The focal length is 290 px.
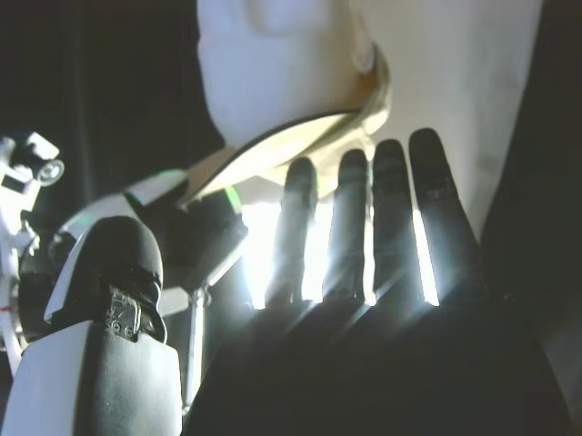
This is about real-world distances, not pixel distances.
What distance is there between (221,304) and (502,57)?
2.857ft

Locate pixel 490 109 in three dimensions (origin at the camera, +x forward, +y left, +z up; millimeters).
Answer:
(469, -304, 187)

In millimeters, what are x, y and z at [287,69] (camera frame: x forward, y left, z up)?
(223, 17, 119)

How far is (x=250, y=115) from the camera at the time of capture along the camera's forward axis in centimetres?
23.9

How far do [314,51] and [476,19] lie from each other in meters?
0.372

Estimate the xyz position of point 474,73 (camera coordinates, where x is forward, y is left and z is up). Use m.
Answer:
(0.456, -0.270, 0.242)

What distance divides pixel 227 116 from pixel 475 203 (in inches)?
19.14

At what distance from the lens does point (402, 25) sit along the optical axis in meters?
0.459

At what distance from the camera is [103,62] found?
69.1 centimetres

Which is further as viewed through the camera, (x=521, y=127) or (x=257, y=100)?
(x=521, y=127)

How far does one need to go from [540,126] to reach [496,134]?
0.064m

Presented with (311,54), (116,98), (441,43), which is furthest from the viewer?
(116,98)

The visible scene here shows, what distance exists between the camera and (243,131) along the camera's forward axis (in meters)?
0.246

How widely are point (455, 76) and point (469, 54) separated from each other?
0.036m

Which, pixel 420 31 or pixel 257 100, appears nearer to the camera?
pixel 257 100

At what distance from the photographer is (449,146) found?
51.6 cm

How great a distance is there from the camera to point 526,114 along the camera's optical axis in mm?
452

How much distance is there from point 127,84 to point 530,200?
0.952 m

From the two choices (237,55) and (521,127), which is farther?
(521,127)

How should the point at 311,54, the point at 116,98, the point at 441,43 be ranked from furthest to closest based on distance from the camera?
the point at 116,98 → the point at 441,43 → the point at 311,54

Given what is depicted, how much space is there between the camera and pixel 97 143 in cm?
73.7

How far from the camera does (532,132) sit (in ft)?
1.495

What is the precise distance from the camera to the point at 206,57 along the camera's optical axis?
24.1 cm
